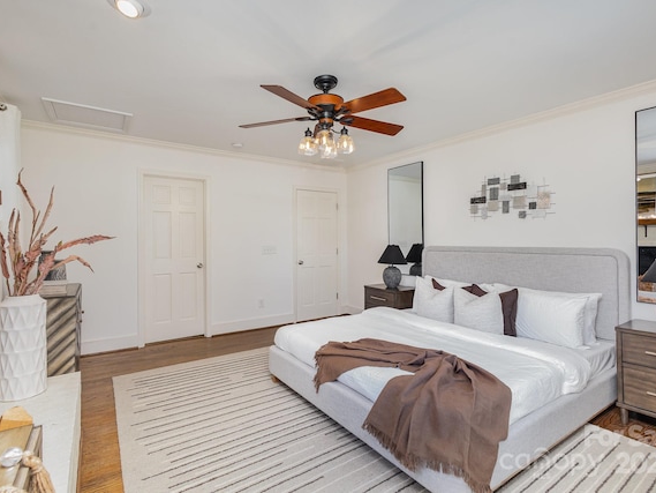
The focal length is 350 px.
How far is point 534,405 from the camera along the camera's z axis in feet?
6.30

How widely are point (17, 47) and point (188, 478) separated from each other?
9.33 feet

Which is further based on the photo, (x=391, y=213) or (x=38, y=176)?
(x=391, y=213)

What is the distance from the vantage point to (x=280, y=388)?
307cm

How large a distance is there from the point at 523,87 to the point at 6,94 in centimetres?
425

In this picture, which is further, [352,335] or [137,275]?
[137,275]

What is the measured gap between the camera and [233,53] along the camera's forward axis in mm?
2293

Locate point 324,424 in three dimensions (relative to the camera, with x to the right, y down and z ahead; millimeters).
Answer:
(-22, 1258, 2468)

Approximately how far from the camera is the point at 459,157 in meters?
4.06

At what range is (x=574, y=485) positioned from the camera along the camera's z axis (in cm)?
181

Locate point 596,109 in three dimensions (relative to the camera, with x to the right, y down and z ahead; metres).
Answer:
(2.31, -1.18, 2.95)

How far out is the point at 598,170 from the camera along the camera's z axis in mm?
2944

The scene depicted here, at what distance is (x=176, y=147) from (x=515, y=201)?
4015 mm

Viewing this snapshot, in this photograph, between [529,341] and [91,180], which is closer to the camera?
[529,341]

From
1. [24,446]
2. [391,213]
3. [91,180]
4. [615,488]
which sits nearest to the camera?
[24,446]

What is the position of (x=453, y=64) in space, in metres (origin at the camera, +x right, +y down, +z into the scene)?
(0.88, -1.27, 2.41)

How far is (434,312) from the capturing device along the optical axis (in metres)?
3.38

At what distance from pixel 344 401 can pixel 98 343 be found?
10.6 feet

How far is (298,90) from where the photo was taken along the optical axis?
2812mm

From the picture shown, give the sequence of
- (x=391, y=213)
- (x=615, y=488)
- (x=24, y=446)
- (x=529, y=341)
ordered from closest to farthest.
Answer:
(x=24, y=446)
(x=615, y=488)
(x=529, y=341)
(x=391, y=213)

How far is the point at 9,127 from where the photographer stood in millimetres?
2838

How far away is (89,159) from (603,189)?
16.9 feet

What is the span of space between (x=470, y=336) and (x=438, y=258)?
155 cm
